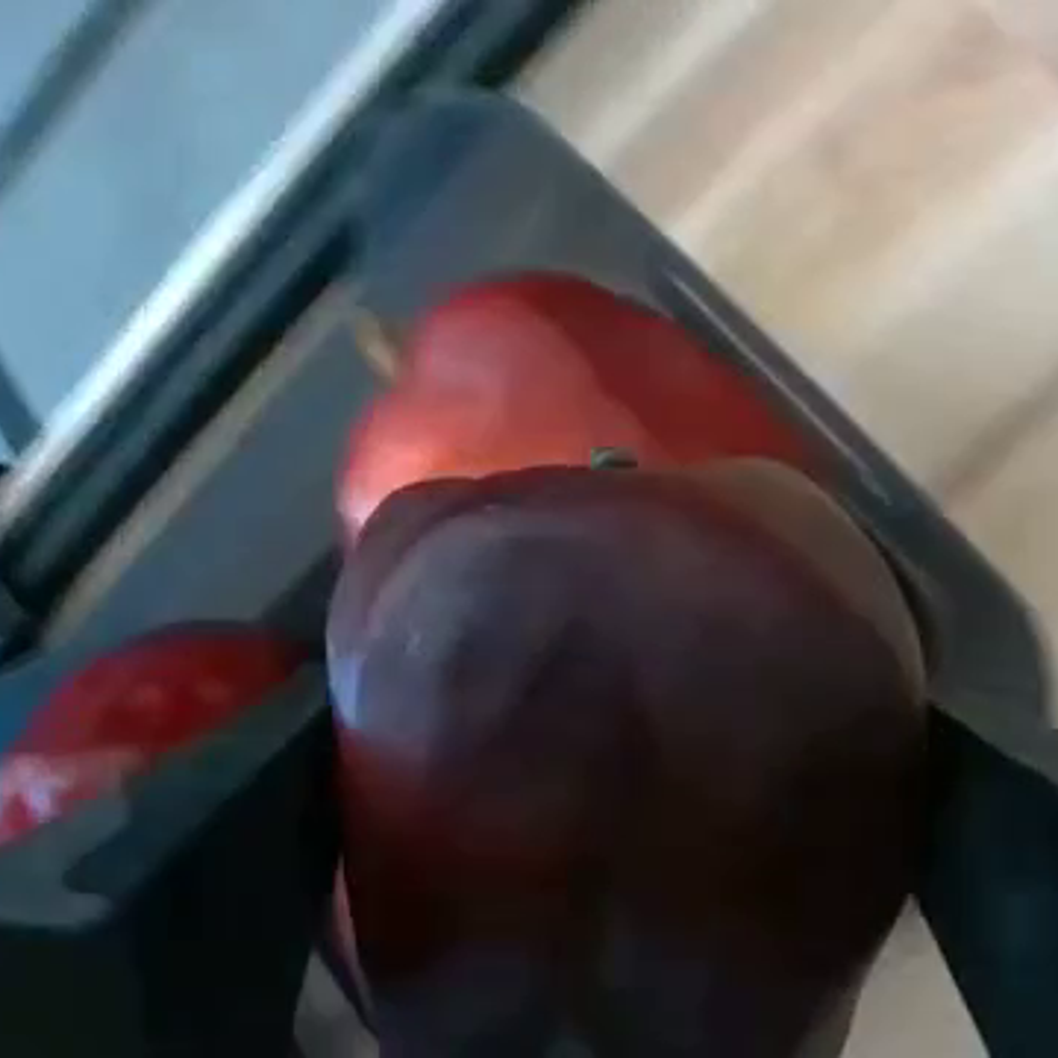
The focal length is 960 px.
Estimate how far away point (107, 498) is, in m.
0.270
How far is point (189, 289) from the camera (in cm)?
25.4
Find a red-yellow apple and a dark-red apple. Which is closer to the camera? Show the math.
Red-yellow apple: pixel (536, 365), depth ~ 15.5 cm
Dark-red apple: pixel (624, 747), depth ~ 8.3 cm
Comparison: 8.3 < 15.5
Closer to the camera: dark-red apple
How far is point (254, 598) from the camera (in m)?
0.258
